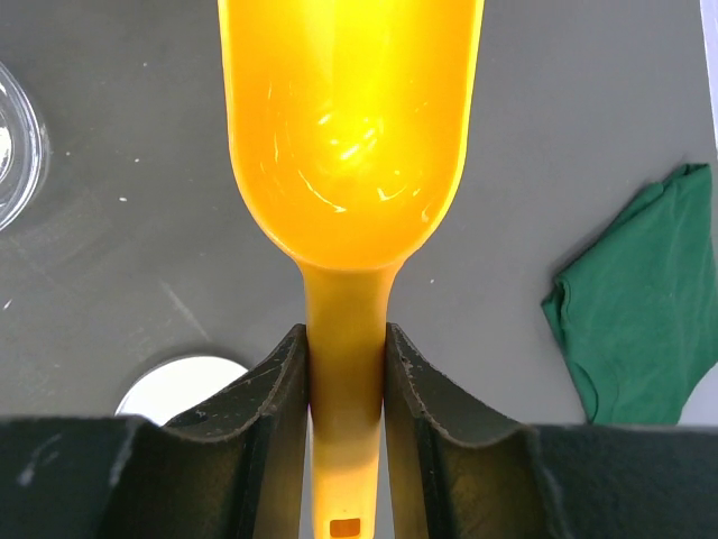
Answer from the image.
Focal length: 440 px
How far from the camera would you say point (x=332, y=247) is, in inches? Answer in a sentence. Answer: Point (x=332, y=247) appears at a camera distance of 4.3in.
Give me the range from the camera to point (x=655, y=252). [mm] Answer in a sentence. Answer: Point (x=655, y=252) lies at roughly 414mm from the camera.
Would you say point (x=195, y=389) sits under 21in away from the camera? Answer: Yes
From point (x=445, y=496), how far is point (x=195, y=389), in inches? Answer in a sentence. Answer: The 3D distance between point (x=445, y=496) and point (x=195, y=389) comes to 8.9in.
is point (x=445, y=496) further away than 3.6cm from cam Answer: Yes
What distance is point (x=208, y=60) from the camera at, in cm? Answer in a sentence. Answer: Looking through the camera, point (x=208, y=60) is about 22.4cm away.
